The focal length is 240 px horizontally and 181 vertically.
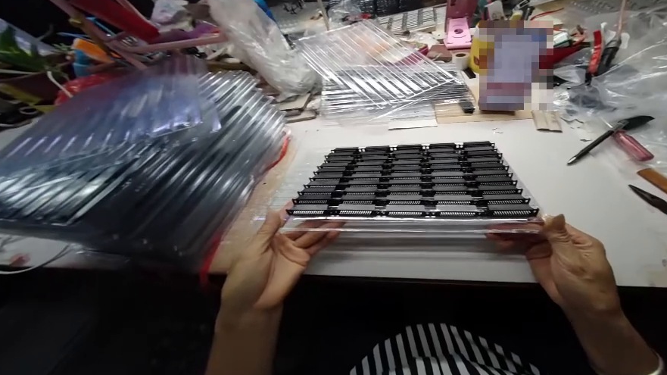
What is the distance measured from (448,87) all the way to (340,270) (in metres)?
0.45

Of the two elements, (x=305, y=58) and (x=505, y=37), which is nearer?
(x=505, y=37)

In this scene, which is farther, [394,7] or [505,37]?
[394,7]

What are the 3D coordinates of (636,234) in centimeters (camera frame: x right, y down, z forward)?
(35.4, 7.9, 22.5)

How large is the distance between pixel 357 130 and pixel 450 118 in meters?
0.19

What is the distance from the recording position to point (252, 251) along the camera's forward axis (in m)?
0.27

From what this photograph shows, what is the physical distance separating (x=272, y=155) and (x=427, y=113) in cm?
32.9

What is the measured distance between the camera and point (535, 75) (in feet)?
1.05

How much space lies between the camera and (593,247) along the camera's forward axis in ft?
0.62

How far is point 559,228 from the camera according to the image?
197 mm

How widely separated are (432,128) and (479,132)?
0.08 metres

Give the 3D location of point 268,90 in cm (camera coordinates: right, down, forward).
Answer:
(-16.9, -33.8, 62.0)

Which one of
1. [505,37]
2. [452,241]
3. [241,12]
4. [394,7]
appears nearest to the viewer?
[452,241]

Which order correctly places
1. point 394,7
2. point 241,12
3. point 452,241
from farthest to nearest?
point 394,7 → point 241,12 → point 452,241

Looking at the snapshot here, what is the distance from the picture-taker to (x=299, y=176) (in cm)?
39.0

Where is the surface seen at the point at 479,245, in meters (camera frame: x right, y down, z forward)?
(0.162, 0.087, 0.253)

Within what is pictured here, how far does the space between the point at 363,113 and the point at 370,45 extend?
0.714 feet

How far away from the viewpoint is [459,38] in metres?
0.51

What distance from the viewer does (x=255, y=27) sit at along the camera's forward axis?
496 millimetres

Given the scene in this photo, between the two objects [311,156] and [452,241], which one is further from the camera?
[311,156]

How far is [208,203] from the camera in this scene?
388 millimetres

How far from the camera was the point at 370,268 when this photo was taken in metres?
0.30

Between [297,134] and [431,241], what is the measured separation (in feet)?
1.26
